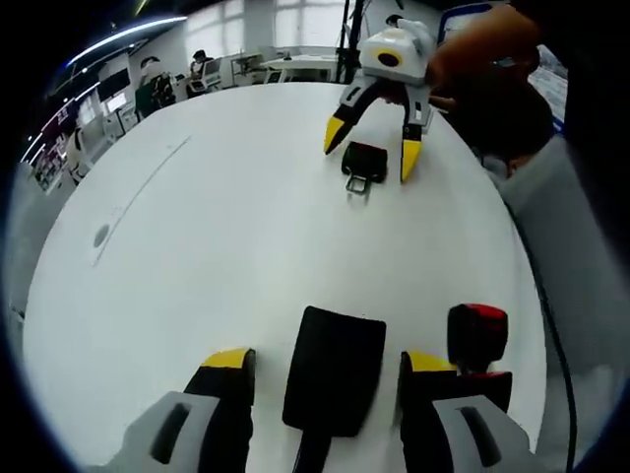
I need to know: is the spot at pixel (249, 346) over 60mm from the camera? yes
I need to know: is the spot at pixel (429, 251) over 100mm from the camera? yes
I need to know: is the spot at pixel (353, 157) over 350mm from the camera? no
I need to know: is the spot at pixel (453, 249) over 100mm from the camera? yes
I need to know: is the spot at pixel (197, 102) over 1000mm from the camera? no
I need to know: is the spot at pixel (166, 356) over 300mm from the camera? no
